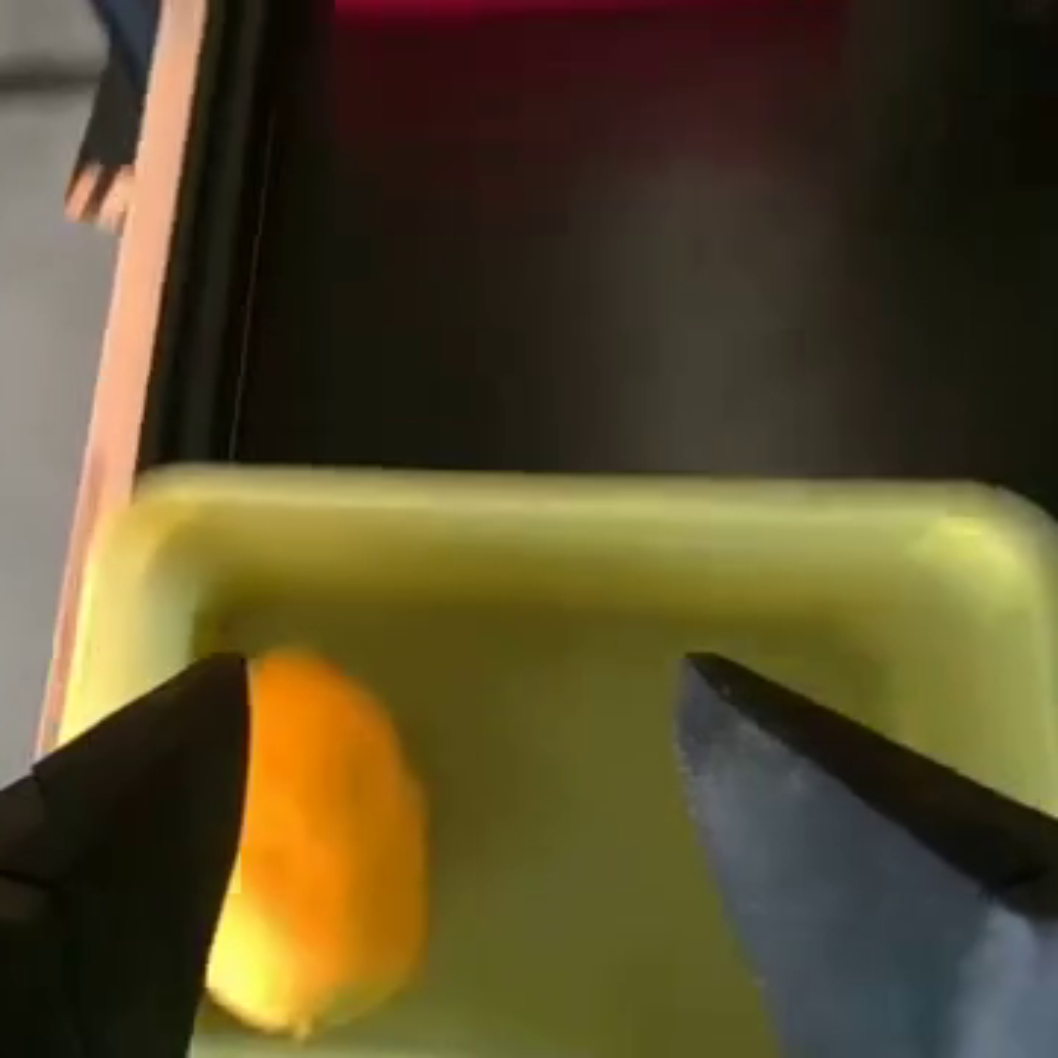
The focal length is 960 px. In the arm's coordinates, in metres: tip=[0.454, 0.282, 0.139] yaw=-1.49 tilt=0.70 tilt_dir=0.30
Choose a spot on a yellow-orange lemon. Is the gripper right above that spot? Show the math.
Yellow-orange lemon: pixel (318, 839)
Spot straight below the gripper: (532, 790)
Error right in the image ≈ -0.039 m
Error up in the image ≈ -0.013 m
Image right, in the arm's axes = (cos(yaw), sin(yaw)) = (cos(-1.49), sin(-1.49)) = (0.081, -0.997)
Image up, in the arm's axes = (-sin(yaw), cos(yaw)) = (0.997, 0.081)
Move = error right · image right + error up · image up = -0.039 · (0.081, -0.997) + (-0.013) · (0.997, 0.081) = (-0.016, 0.038) m
Goal = tip + move = (0.454, 0.282) + (-0.016, 0.038) = (0.438, 0.320) m
Distance to move = √((-0.016)² + 0.038²) = 0.041 m
Lined up (within 0.02 m)? 0.041 ≥ 0.02, so no
